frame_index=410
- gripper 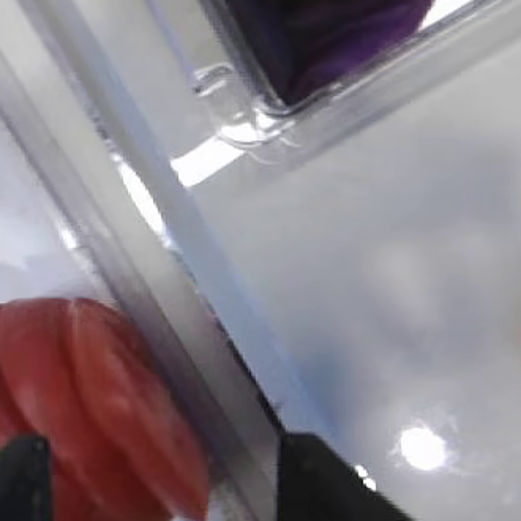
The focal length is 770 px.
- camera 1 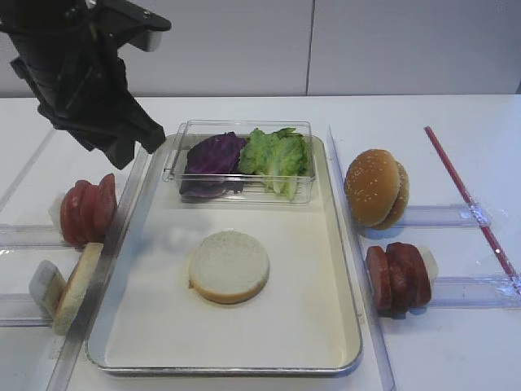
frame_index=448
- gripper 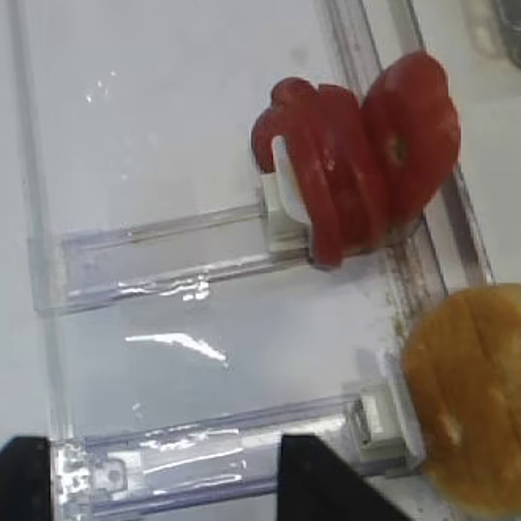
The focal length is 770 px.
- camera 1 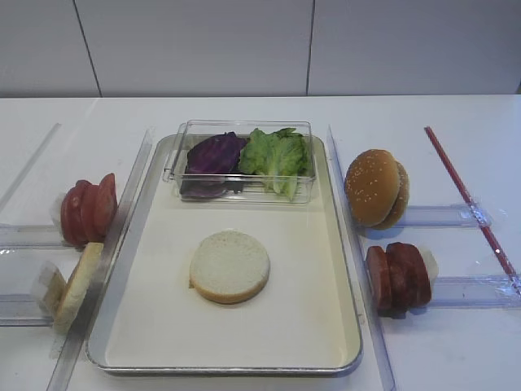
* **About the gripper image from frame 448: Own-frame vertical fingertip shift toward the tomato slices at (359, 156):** up
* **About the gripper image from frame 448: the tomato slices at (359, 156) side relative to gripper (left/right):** right
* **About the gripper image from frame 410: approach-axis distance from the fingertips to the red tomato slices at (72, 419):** 0.080 m
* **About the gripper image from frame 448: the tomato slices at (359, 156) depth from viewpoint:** 0.318 m
